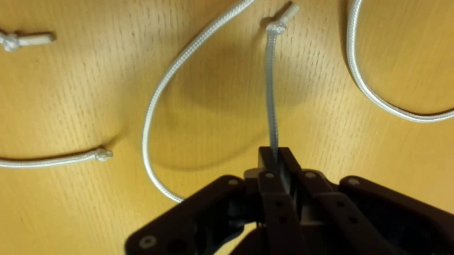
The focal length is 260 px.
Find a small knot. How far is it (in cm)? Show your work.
Pixel: (276, 27)
Edge pixels: (266, 26), (285, 28)
Size in pixels = sqrt((285 - 266)^2 + (28 - 26)^2) = 19 px
Actual size: about 1.4 cm
Distance from the camera = focal length * actual size / size in pixels = 260 * 1.4 / 19 = 19.2 cm
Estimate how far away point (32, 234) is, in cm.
28.3
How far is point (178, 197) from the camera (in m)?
0.268
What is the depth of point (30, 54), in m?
0.188
